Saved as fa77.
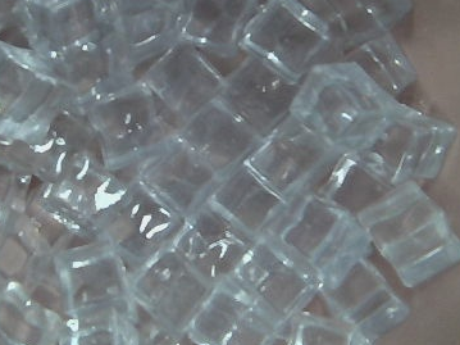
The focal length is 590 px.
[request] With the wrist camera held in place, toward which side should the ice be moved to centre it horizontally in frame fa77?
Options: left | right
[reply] left
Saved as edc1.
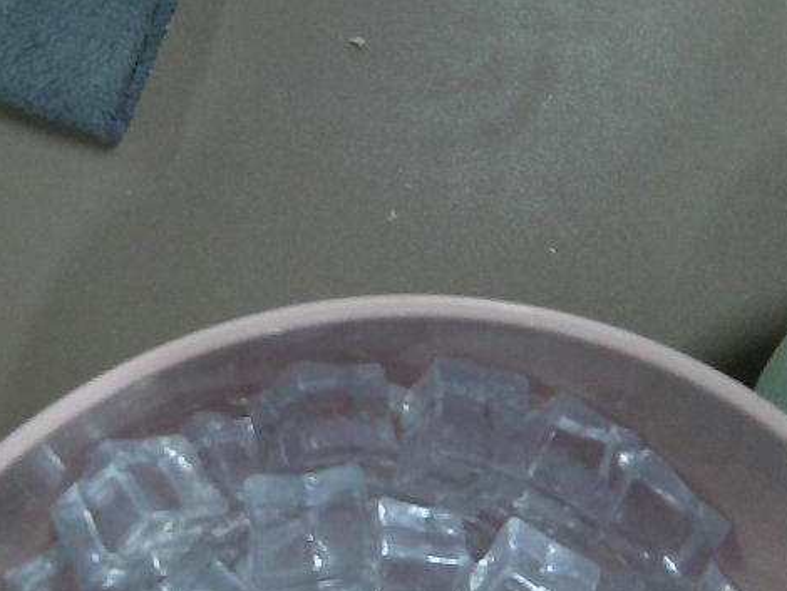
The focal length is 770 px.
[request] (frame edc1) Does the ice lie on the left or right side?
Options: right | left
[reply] left
